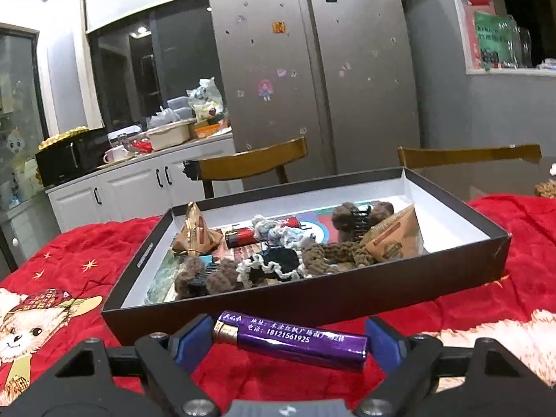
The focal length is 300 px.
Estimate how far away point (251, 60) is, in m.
1.125
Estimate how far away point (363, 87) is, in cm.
122.5
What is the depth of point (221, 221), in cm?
37.3
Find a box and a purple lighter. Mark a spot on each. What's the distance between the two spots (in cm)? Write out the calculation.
Box: pixel (467, 248), depth ~ 18.7 cm
Purple lighter: pixel (279, 340), depth ~ 13.1 cm
Gap in the image plane ~ 13.6 cm
Depth gap = 18.7 - 13.1 = 5.6 cm
Total distance = sqrt(gap in the image plane**2 + depth gap**2) = sqrt(13.6**2 + 5.6**2) = 14.7 cm
